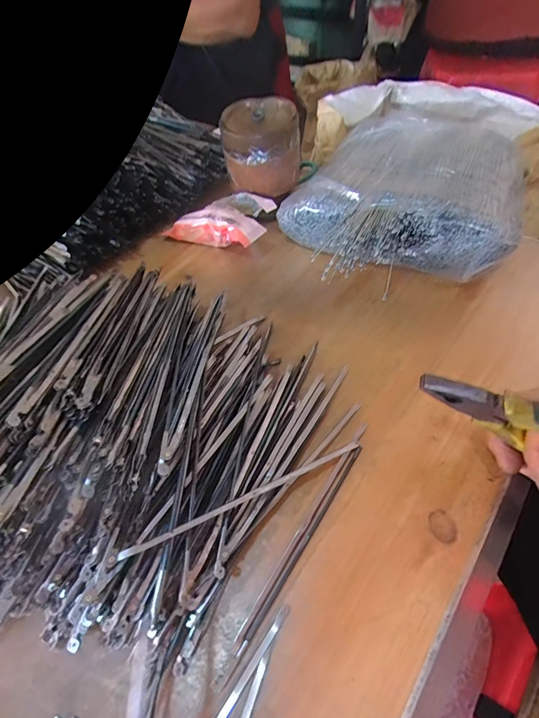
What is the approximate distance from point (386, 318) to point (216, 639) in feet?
0.940

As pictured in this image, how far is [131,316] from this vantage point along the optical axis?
295 mm

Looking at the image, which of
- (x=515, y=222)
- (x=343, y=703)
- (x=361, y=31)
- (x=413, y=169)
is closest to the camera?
(x=343, y=703)

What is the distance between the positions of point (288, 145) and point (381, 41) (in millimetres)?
2215

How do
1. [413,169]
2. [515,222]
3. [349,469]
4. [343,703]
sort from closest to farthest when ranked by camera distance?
[343,703], [349,469], [515,222], [413,169]

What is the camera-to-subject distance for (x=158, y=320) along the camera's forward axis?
295 mm

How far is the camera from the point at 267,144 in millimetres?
374

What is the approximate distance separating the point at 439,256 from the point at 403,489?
0.225 metres

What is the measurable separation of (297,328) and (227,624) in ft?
0.789

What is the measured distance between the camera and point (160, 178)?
17.13 inches

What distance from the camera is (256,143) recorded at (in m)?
0.374

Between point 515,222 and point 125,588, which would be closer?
point 125,588

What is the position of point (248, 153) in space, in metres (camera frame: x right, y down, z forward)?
(-0.022, -0.219, 0.378)

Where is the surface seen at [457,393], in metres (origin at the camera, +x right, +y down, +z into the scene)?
(0.111, 0.020, 0.208)

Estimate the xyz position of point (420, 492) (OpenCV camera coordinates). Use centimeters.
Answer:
(10.8, 9.6, 25.5)

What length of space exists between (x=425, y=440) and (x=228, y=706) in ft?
0.688

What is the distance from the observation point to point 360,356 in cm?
32.1

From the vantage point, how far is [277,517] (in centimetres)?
25.2

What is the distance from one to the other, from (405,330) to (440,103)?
1.324 ft

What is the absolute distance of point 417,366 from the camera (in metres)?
0.312

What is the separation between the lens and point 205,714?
0.198 m

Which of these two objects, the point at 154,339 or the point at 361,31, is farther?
the point at 361,31

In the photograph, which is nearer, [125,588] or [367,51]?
[125,588]
